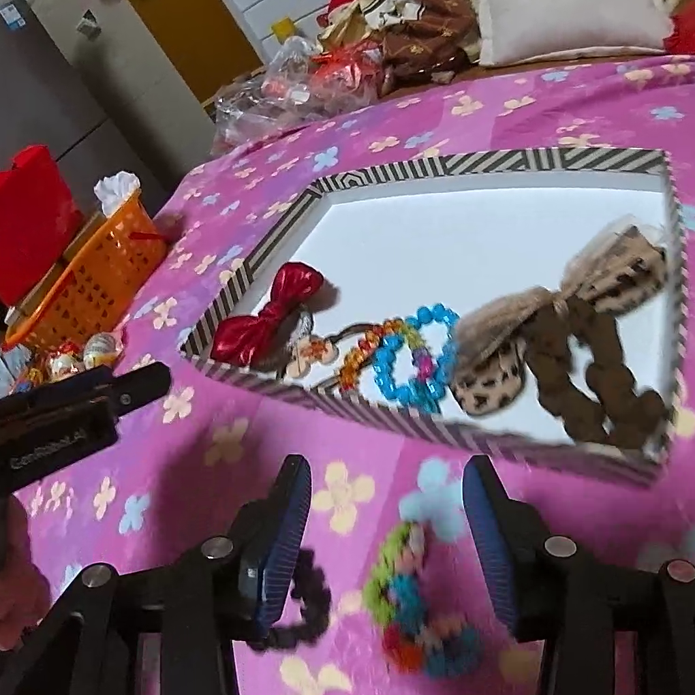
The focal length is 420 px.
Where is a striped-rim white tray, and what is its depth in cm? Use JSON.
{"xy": [484, 160], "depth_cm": 30.0}
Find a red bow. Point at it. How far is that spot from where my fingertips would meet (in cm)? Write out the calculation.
Where the fingertips would meet: at (383, 477), depth ~ 12.9 cm
Red bow: at (267, 319), depth ~ 29.9 cm
Ahead = object depth - fingertip depth = 29.9 - 12.9 = 17.0 cm
Right of the fingertips ~ -8.3 cm
Down from the fingertips ~ -6.7 cm
Total distance = sqrt(ahead**2 + right**2 + down**2) = sqrt(17.0**2 + (-8.3)**2 + (-6.7)**2) = 20.1 cm
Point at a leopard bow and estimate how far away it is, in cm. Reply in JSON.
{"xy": [495, 331], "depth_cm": 19.7}
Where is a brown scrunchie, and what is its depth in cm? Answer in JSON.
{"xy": [587, 381], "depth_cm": 17.6}
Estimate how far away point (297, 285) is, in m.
0.31
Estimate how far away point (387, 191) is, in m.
0.37
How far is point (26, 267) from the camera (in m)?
0.43
